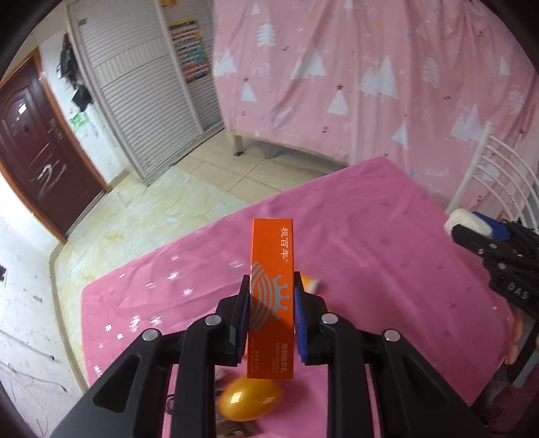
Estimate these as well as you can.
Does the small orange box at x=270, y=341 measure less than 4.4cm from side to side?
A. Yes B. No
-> A
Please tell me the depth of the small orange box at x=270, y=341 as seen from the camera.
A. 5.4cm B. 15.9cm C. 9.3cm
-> C
